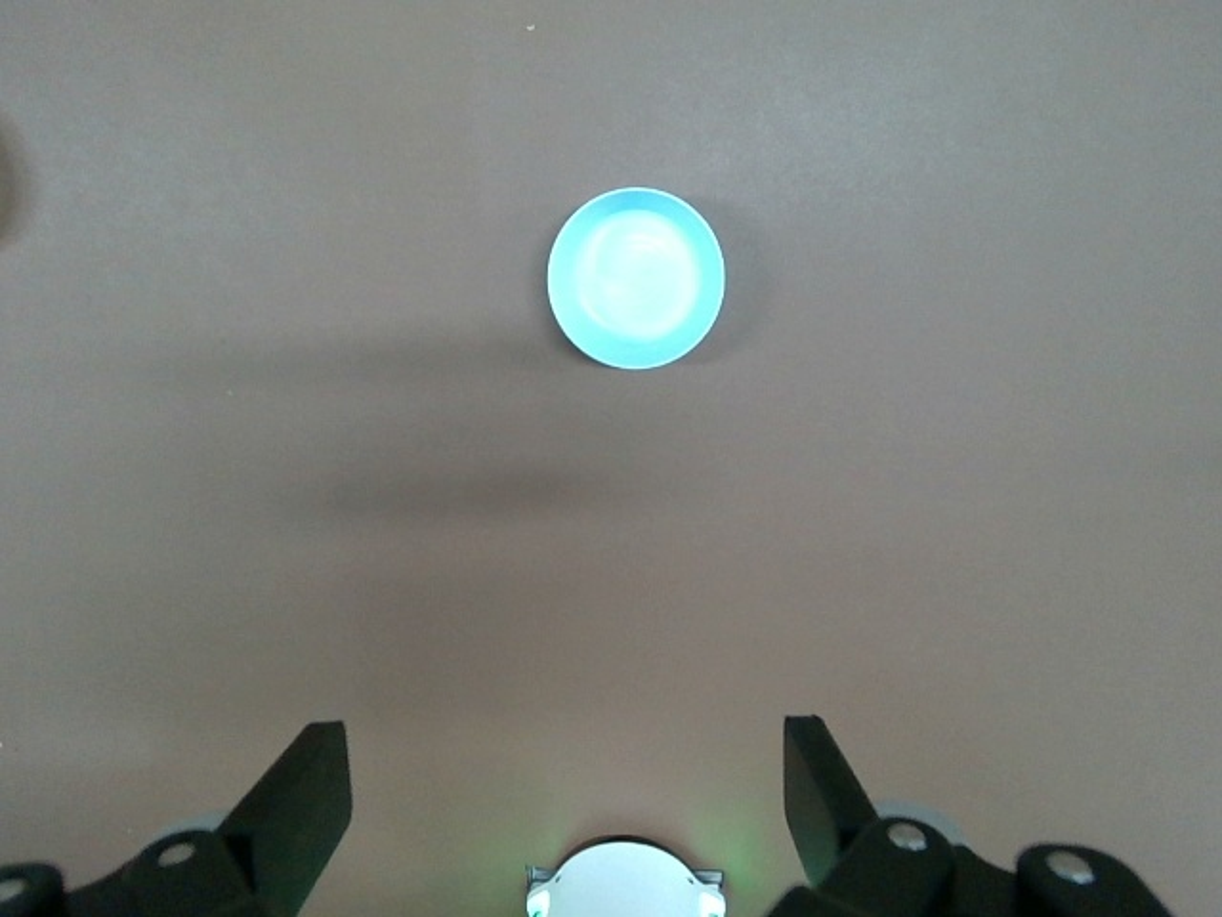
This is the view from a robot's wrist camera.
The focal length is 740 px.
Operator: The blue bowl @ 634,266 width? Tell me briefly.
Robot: The estimated width of the blue bowl @ 634,266 is 12.2 centimetres.
